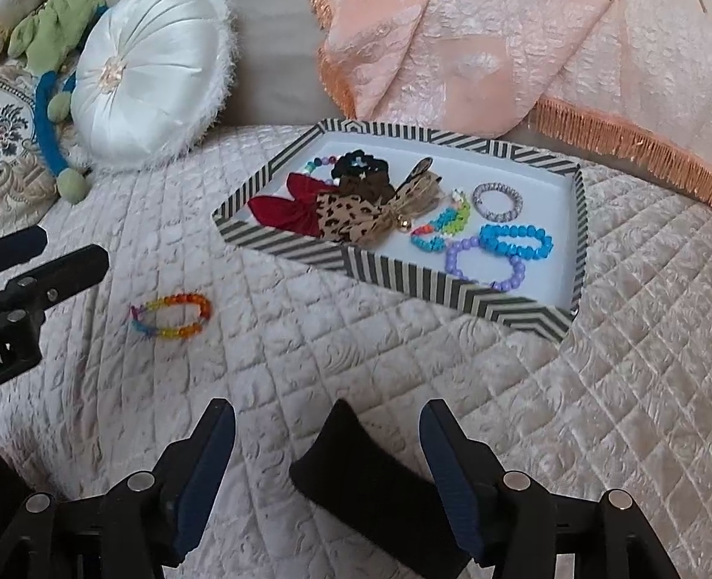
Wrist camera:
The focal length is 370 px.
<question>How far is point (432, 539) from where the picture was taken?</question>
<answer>Point (432, 539) sits about 14.8 cm away.</answer>
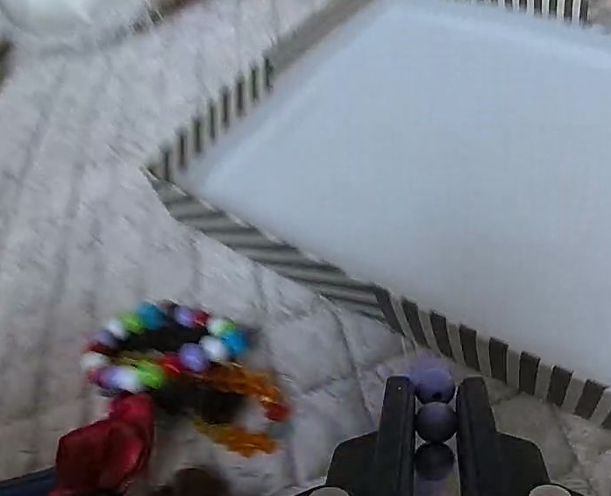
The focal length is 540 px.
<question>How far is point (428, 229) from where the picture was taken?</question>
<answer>Point (428, 229) sits about 23.8 cm away.</answer>
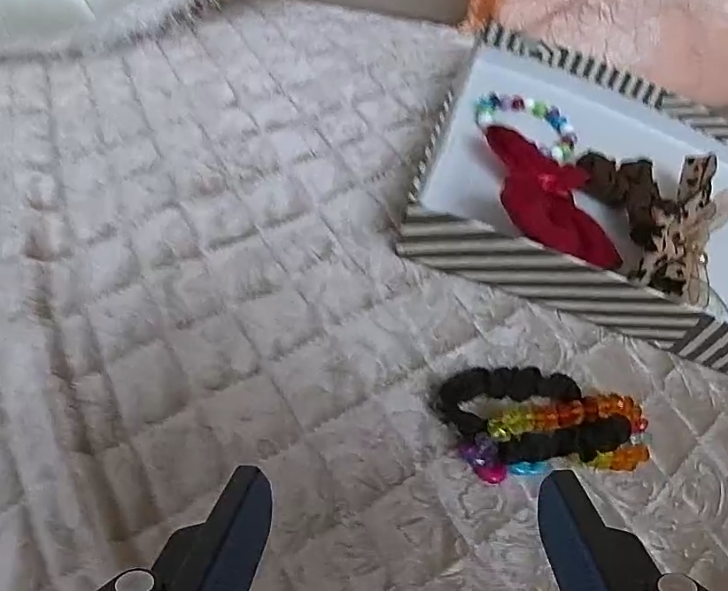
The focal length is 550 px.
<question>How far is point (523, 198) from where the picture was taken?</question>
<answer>Point (523, 198) sits about 24.0 cm away.</answer>
